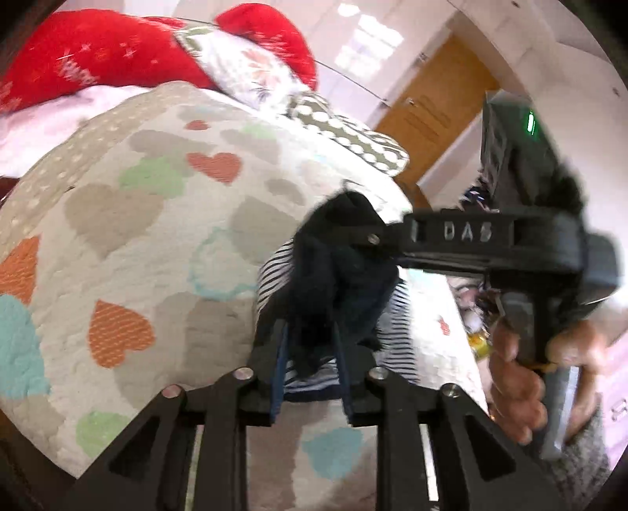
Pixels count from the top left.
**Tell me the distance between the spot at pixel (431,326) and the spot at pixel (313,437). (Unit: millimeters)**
273 mm

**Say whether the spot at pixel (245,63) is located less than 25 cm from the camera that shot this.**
No

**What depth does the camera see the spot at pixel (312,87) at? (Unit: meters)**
0.825 m from the camera.

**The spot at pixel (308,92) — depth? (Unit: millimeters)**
The spot at pixel (308,92) sits about 614 mm away.

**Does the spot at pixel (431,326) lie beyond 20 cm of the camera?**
Yes

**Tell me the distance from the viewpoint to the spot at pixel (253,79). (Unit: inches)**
Looks like 19.2 in.

